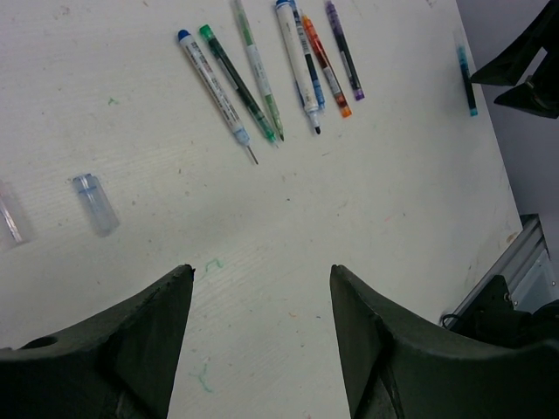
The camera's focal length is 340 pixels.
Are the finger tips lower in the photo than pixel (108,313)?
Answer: no
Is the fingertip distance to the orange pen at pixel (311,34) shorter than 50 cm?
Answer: yes
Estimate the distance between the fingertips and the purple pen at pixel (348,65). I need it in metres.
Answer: 0.317 m
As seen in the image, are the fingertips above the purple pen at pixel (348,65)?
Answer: no
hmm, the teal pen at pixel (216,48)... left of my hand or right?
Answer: left
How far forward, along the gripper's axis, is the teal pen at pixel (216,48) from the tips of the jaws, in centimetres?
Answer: 22.2 cm
